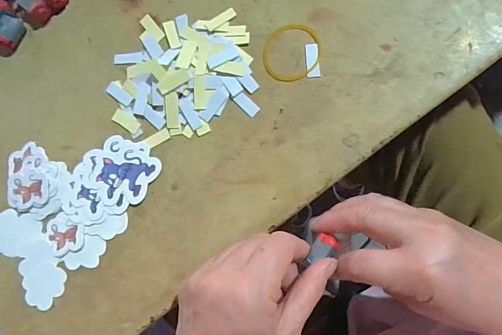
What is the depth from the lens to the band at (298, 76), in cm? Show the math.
Opposite edges: (262, 53), (320, 53)
Real size across the view ≈ 4.8 cm
Size in pixels = 320 − 262 = 58 px
Focal length ≈ 330 px
Depth = focal length × real size / size in pixels = 330 × 4.8 / 58 = 27.3 cm
